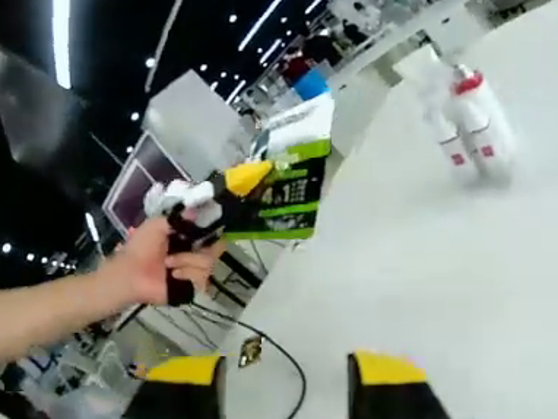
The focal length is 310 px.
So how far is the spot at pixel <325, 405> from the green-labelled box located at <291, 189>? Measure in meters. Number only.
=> 0.227
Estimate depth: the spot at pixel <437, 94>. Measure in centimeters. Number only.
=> 31.7
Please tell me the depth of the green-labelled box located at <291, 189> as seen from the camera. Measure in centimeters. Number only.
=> 27.4
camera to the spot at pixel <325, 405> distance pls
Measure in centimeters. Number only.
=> 27.2
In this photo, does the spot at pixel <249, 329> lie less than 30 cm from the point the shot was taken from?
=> no
